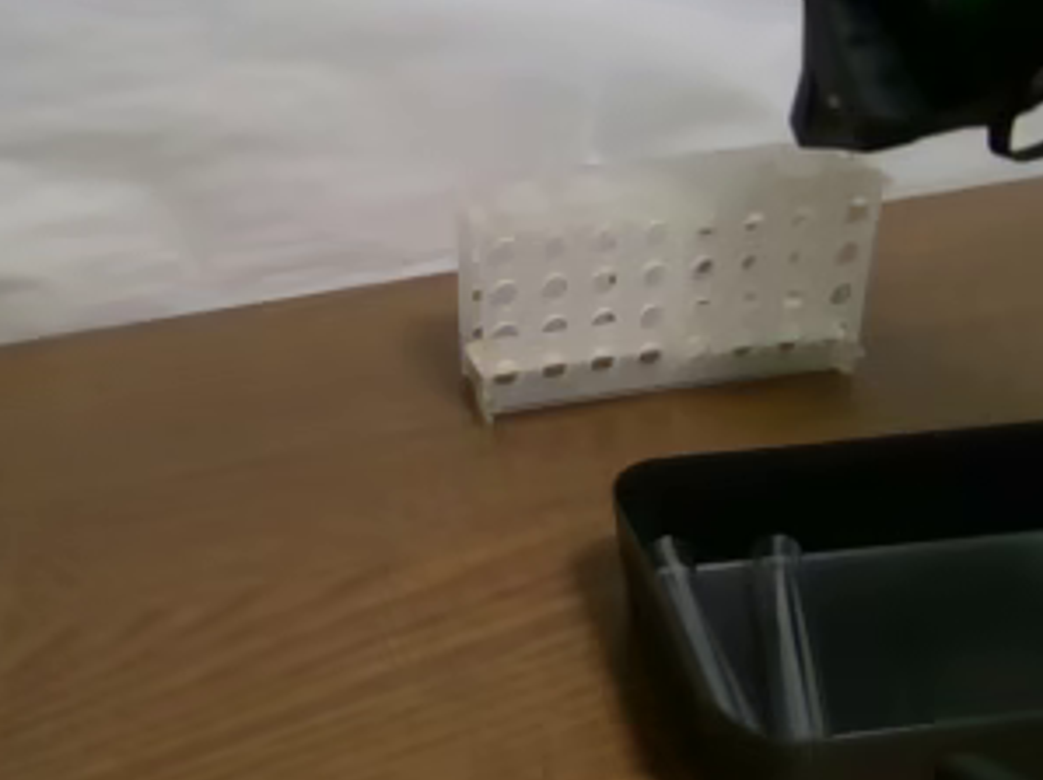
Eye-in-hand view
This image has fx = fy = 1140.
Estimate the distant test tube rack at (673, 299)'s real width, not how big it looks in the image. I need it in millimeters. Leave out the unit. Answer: 104
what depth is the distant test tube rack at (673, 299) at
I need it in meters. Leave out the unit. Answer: 0.495
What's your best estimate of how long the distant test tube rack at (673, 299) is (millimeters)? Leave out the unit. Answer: 186
